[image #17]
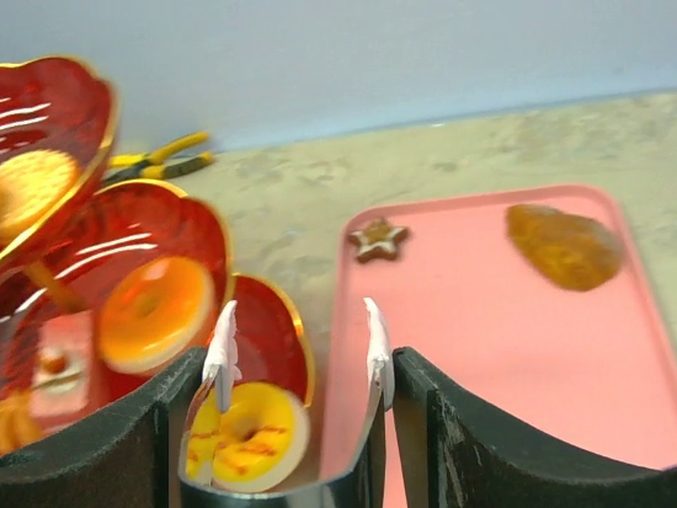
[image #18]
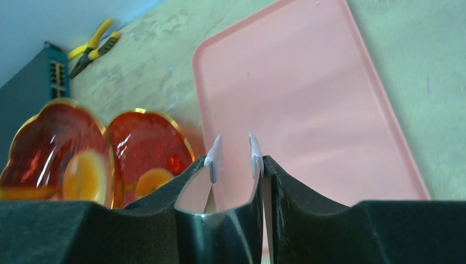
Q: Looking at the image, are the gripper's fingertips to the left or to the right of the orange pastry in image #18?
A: right
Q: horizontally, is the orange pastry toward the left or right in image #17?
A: left
